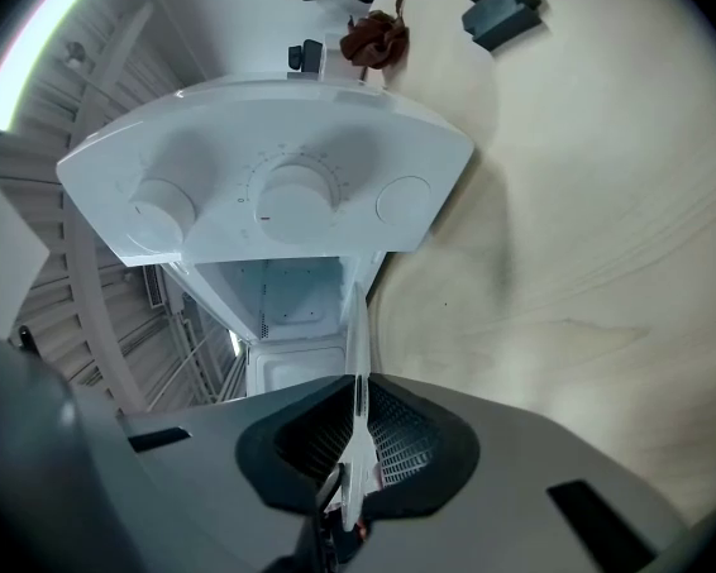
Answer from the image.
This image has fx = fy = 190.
How much distance separates the camera from pixel <390, 172>?

0.081 m

Which is farther away in this picture, pixel <224, 248> or pixel <420, 376>?

pixel <420, 376>

Of pixel <344, 352> and pixel <357, 128>, which is a longer way from the camera?

pixel <344, 352>

Which is further into the scene, pixel <371, 143> or pixel <239, 380>?

pixel <239, 380>

